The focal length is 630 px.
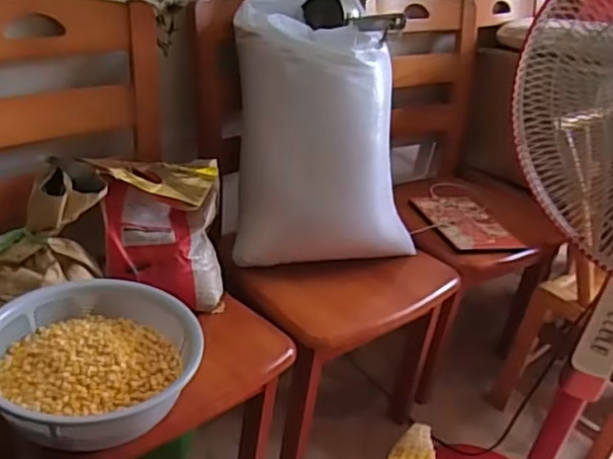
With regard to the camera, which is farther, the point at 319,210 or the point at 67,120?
the point at 319,210

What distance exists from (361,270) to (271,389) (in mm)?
340

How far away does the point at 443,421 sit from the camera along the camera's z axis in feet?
4.656

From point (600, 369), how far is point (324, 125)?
58.8 cm

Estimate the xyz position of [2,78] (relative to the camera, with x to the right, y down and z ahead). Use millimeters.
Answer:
(-464, -231, 935)

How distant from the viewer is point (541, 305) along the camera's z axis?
142.6cm

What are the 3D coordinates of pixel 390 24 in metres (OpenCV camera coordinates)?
(0.142, -0.352, 1.087)

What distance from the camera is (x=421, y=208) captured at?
1.481 m

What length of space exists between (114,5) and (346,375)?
3.218 ft

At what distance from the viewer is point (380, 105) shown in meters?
1.158

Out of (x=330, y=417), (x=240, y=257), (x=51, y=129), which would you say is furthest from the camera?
(x=330, y=417)

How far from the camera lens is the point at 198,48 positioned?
1.120m

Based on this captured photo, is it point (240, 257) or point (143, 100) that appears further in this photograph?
point (240, 257)

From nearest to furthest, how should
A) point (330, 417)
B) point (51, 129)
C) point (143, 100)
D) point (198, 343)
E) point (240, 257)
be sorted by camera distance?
point (198, 343)
point (51, 129)
point (143, 100)
point (240, 257)
point (330, 417)

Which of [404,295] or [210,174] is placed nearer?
[210,174]

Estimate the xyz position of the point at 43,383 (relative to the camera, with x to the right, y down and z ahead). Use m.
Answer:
(-0.339, 0.198, 0.783)

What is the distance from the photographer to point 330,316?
1.156m

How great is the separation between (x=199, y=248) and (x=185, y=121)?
0.299 m

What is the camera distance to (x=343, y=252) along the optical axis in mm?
1191

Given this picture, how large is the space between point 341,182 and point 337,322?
0.256 meters

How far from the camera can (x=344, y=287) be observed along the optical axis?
4.034 feet

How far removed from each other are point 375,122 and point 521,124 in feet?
1.196

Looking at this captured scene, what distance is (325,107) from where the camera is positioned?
111.1cm
